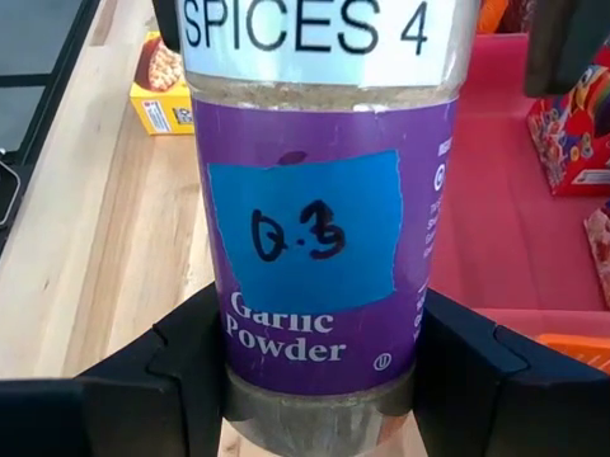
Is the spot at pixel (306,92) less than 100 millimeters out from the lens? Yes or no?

Yes.

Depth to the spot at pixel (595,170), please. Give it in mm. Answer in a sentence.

The depth is 261 millimeters.

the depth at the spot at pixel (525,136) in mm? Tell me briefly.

Maybe 314 millimeters.

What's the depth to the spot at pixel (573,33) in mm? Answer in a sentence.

I'd estimate 64 millimeters.

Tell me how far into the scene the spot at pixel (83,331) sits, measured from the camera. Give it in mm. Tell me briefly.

257 millimeters, roughly.

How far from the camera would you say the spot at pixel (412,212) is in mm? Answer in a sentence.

The spot at pixel (412,212) sits about 65 millimeters away.

